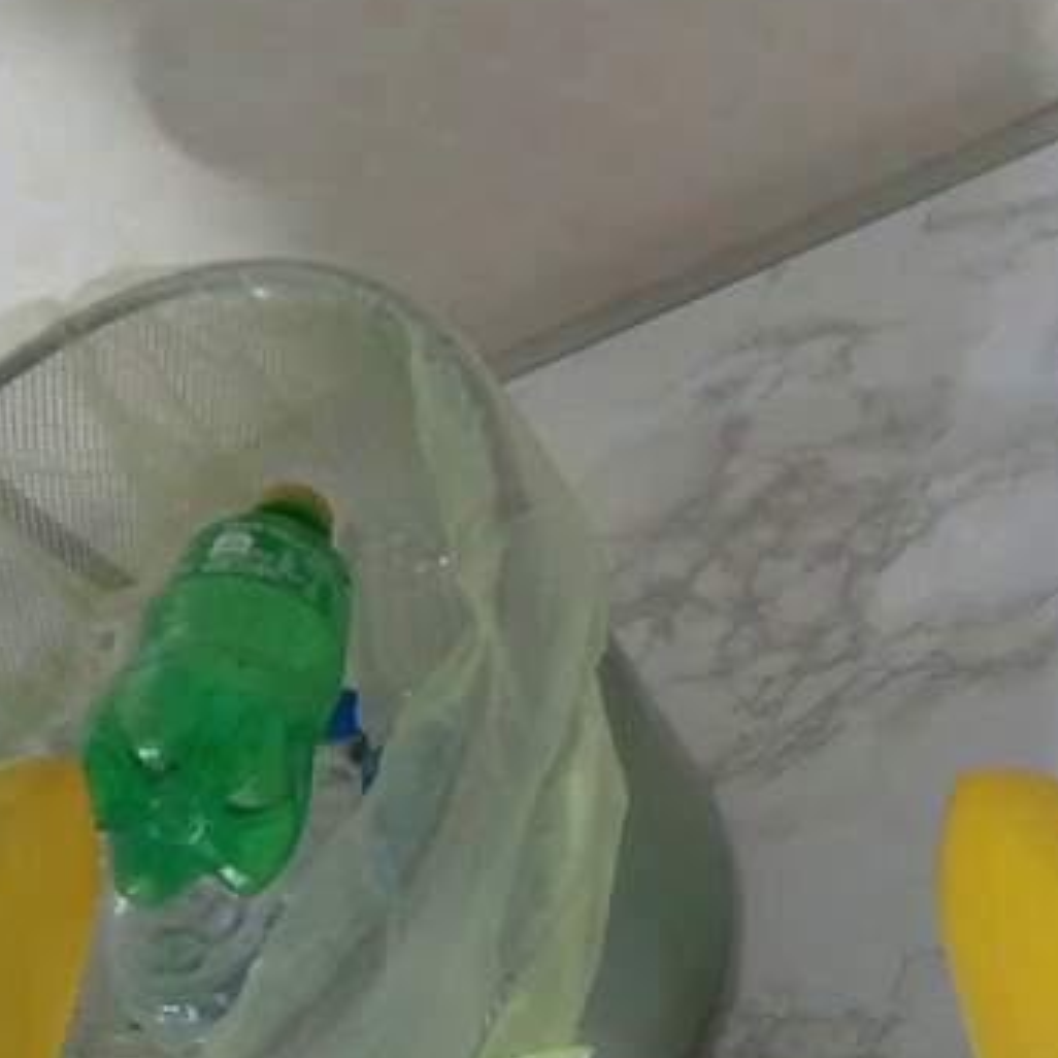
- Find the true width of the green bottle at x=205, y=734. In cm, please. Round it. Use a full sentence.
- The span of the green bottle at x=205, y=734 from edge to edge is 5cm.
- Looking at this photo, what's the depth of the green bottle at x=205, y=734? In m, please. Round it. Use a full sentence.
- The depth of the green bottle at x=205, y=734 is 0.29m.
